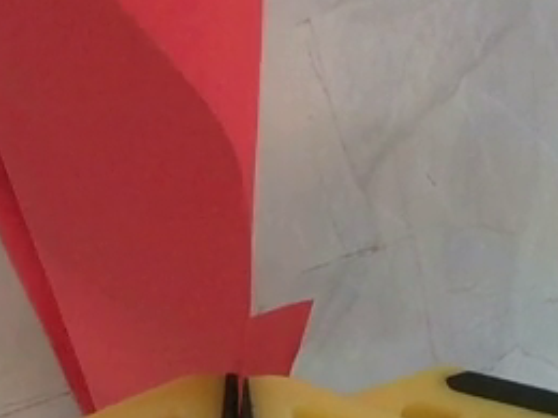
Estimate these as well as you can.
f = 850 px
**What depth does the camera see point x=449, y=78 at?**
19.9 centimeters.

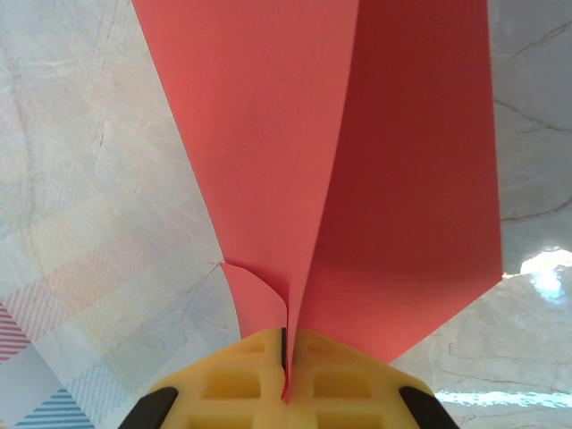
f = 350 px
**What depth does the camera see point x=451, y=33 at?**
7.0 centimeters.

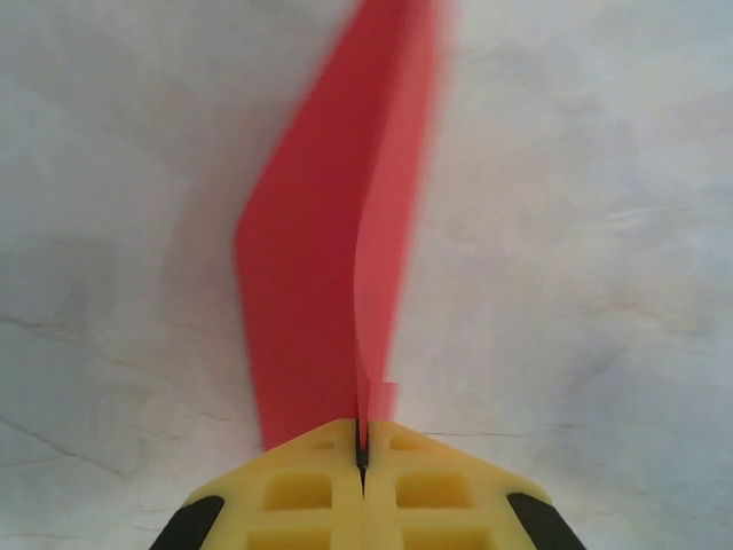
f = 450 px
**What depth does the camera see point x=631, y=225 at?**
27.2 centimeters.

